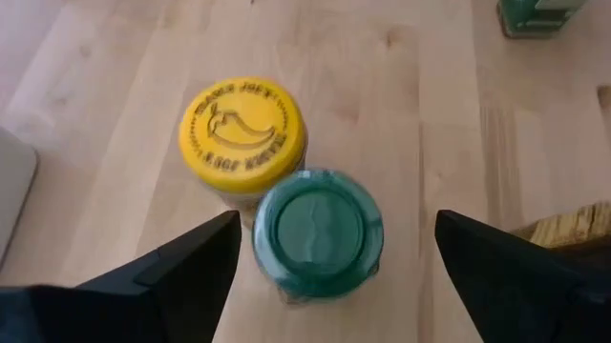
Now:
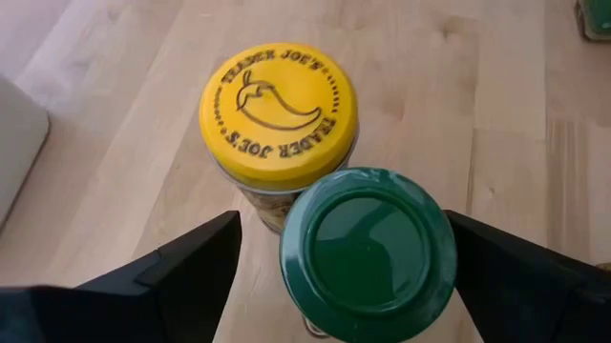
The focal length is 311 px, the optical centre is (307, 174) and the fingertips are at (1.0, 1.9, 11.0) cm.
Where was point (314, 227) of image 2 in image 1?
[276, 219]
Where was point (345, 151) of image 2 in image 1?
[297, 158]
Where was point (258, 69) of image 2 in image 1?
[222, 100]
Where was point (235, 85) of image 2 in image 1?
[205, 115]
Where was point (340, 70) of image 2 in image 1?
[287, 94]
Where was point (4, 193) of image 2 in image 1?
[4, 225]
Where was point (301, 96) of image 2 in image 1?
[258, 119]
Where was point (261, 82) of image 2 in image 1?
[225, 111]
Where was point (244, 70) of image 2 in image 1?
[212, 102]
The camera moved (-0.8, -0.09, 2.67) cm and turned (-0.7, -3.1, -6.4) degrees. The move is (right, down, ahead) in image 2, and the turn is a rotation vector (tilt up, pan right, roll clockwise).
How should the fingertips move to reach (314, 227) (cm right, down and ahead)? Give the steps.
Same point in image 1: (276, 219)
Lens distortion: small
Corrected for the turn = (276, 219) rotated by (0.7, 3.1, 6.4) degrees = (288, 212)
Disparity in x = 288 - 314 = -26 px
Pixels from centre = 288 - 307 = -19 px
Depth = (focal length * move right - pixels from centre * move ahead) / disparity = (311 * (-0.8) - (-19) * 2.67) / (-26) = (-248.8 - (-50.73)) / (-26) = -198.07 / (-26) = 7.6 cm
Right of the camera = (x - centre x) * depth / focal length = (314 - 307) * 7.6 / 311 = 0.2 cm
Down from the camera = (y - centre y) * depth / focal length = (227 - 174) * 7.6 / 311 = 1.3 cm
From the fingertips = (right, down, depth) - fingertips = (0.2, 1.3, 7.6) - (1.0, 1.9, 11.0) = (-0.8, -0.6, -3.4) cm
Between the fingers? maybe
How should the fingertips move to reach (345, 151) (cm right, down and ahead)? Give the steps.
Same point in image 1: (297, 158)
Lens distortion: small
Corrected for the turn = (297, 158) rotated by (0.7, 3.1, 6.4) degrees = (316, 154)
Disparity in x = 316 - 345 = -29 px
Pixels from centre = 316 - 307 = 9 px
Depth = (focal length * move right - pixels from centre * move ahead) / disparity = (311 * (-0.8) - 9 * 2.67) / (-29) = (-248.8 - 24.03) / (-29) = -272.83 / (-29) = 9.4 cm
Right of the camera = (x - centre x) * depth / focal length = (345 - 307) * 9.4 / 311 = 1.1 cm
Down from the camera = (y - centre y) * depth / focal length = (151 - 174) * 9.4 / 311 = -0.7 cm
From the fingertips = (right, down, depth) - fingertips = (1.1, -0.7, 9.4) - (1.0, 1.9, 11.0) = (0.1, -2.6, -1.6) cm
Between the fingers? no
